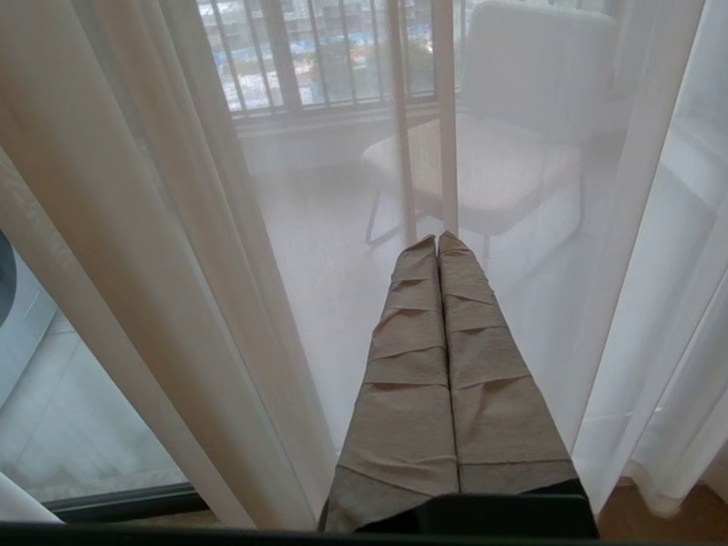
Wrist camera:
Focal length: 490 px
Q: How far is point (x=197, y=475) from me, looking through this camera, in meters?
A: It's 0.717 meters away.
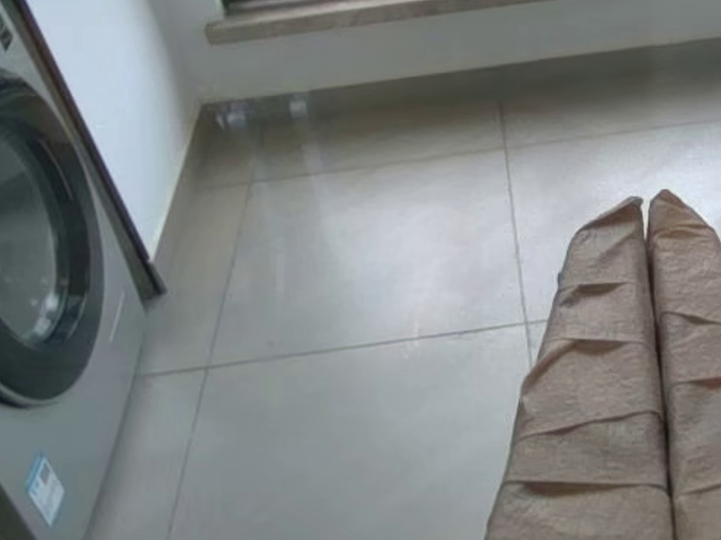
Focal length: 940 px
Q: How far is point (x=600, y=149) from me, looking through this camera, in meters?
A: It's 1.904 meters away.
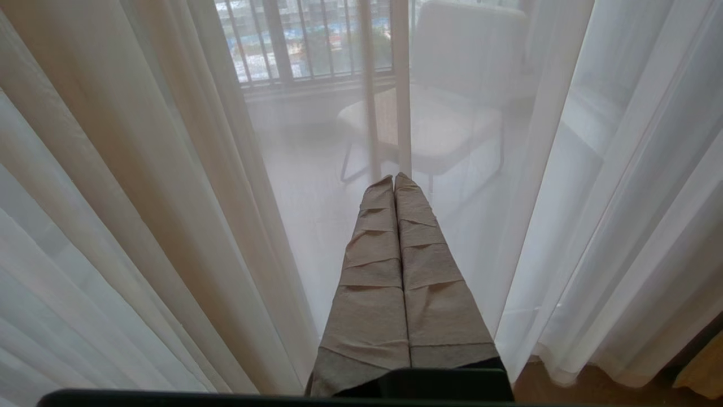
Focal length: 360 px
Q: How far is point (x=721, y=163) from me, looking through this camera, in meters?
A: It's 0.641 meters away.
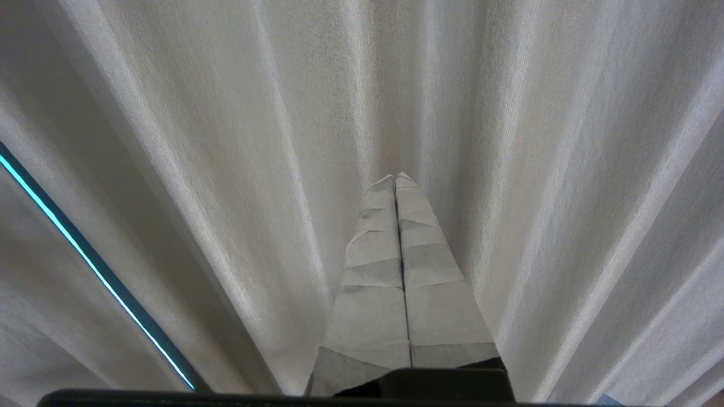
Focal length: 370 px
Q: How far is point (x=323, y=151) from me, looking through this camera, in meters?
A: It's 0.491 meters away.
